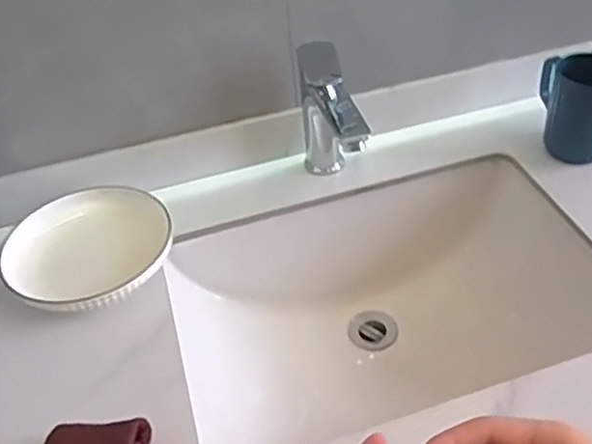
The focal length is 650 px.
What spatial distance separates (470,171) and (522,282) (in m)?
0.159

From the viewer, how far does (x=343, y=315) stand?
84.2 centimetres

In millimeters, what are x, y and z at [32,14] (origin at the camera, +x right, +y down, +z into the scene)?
(-264, -208, 669)

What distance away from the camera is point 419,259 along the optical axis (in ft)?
2.736

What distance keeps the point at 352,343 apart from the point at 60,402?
1.182 feet

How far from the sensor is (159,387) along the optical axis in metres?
0.605

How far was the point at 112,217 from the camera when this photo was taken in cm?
73.4

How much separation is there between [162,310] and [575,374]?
15.79 inches

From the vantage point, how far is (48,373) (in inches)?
23.85

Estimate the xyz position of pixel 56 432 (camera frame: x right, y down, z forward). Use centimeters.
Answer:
(-19.5, 17.2, 54.4)

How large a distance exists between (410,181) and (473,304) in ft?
0.572

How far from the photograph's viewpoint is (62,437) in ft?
1.768

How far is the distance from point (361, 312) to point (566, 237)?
0.267m

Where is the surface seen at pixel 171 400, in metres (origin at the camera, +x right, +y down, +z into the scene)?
(-0.112, 0.161, 0.595)

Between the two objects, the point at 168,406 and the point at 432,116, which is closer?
the point at 168,406

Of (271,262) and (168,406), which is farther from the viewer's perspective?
(271,262)

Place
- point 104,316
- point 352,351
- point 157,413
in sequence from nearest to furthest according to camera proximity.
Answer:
point 157,413
point 104,316
point 352,351

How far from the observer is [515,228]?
77.4cm

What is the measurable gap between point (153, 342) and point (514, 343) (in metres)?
0.392

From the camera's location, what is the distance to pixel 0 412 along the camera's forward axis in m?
0.579

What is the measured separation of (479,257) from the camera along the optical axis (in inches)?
31.33

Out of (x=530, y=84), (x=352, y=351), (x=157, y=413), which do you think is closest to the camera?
(x=157, y=413)

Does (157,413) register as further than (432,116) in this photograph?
No
